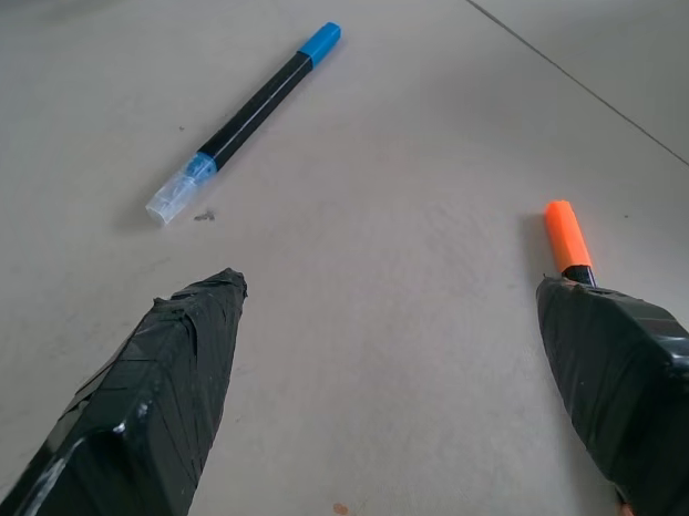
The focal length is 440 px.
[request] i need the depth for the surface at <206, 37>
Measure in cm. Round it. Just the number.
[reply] 23
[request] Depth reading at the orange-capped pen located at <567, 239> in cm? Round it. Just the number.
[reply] 17
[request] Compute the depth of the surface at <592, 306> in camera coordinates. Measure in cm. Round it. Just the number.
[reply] 8
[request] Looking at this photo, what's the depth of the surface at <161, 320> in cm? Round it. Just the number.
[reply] 7
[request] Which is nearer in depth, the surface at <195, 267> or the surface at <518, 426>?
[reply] surface at <518, 426>
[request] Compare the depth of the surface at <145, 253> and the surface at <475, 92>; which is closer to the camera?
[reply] surface at <145, 253>
